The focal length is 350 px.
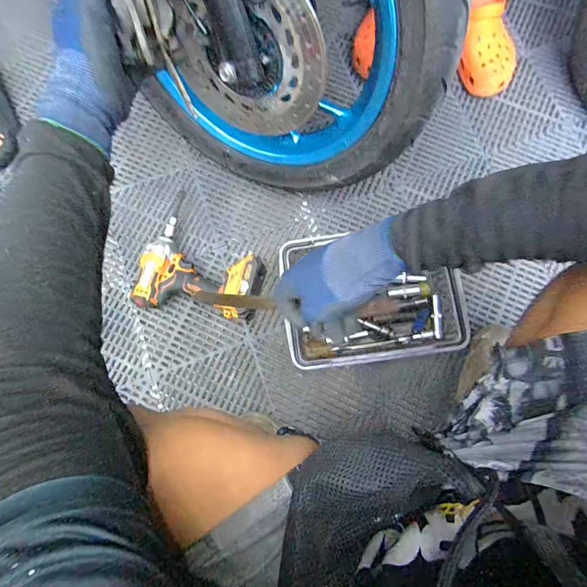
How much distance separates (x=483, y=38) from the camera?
27.37 inches

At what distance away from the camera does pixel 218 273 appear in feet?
2.34

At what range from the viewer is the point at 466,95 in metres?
0.75

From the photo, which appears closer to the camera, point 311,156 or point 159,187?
point 311,156

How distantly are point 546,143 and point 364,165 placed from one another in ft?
1.64

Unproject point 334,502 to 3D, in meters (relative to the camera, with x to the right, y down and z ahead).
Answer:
(0.037, 0.187, 0.316)

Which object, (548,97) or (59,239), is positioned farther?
(548,97)

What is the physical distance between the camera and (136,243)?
74.8 cm

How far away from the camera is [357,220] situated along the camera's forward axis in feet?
2.34

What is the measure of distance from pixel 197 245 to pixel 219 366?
251 millimetres

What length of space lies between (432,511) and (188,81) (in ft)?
1.98

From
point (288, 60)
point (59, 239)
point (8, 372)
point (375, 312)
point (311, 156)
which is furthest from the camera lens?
point (375, 312)

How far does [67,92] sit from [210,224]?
1.466 ft

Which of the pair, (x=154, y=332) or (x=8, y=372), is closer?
(x=8, y=372)

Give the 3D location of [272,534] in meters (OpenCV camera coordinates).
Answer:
(-0.016, 0.195, 0.289)

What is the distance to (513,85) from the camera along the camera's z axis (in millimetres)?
748

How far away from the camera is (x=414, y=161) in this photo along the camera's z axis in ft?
2.40

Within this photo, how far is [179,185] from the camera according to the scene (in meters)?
0.76

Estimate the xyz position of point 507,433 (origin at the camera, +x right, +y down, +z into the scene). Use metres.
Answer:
(0.219, 0.143, 0.349)

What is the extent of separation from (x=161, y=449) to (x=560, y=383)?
0.35 metres

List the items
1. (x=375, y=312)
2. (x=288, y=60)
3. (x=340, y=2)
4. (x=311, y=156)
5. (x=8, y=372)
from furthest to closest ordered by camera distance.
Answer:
1. (x=340, y=2)
2. (x=375, y=312)
3. (x=311, y=156)
4. (x=288, y=60)
5. (x=8, y=372)

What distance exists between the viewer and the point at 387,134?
0.47m

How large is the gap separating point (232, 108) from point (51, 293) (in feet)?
1.32
